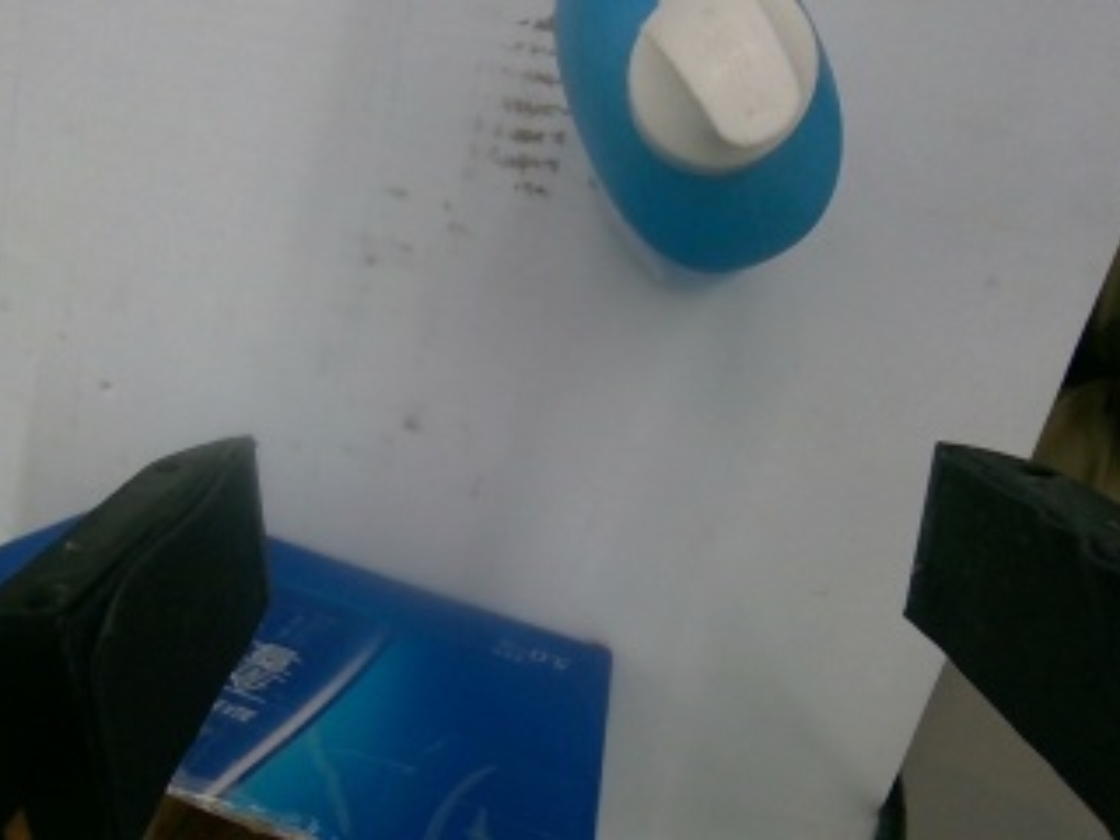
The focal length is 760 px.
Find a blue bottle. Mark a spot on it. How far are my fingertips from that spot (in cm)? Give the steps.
Where the fingertips would meet: at (576, 471), depth ≈ 11.4 cm
Blue bottle: at (698, 82), depth ≈ 12.7 cm
Forward = object depth - fingertip depth = 12.7 - 11.4 = 1.3 cm
Right of the fingertips ≈ 2.2 cm
Down from the fingertips ≈ -6.5 cm
Total distance = √(forward² + right² + down²) = √(1.3² + 2.2² + (-6.5)²) = 7.0 cm
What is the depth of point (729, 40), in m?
0.13
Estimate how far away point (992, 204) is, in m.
0.30
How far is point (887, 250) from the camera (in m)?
0.31
